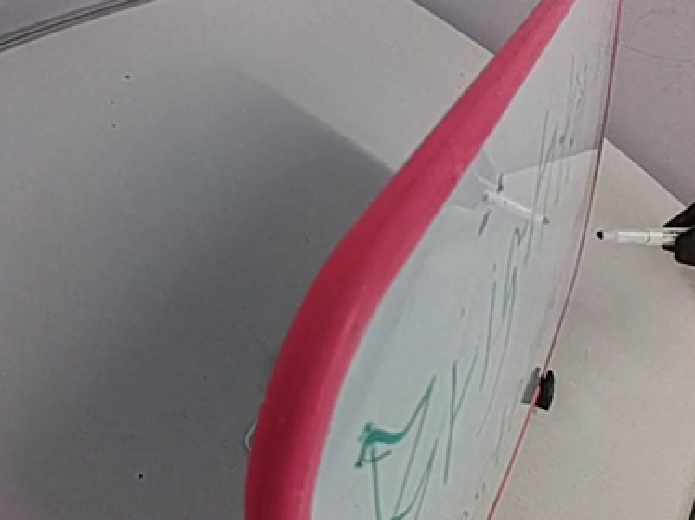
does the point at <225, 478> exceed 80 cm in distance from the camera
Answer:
no
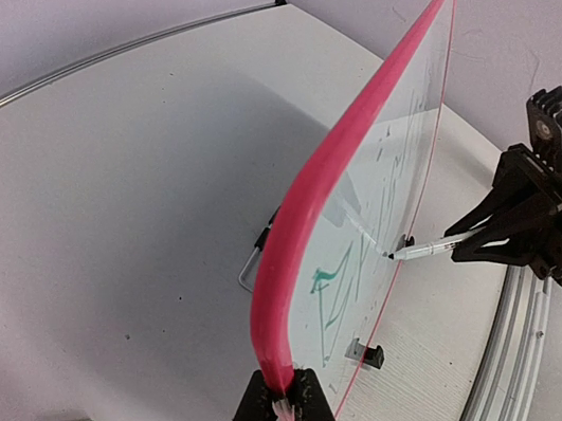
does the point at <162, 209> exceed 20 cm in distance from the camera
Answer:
yes
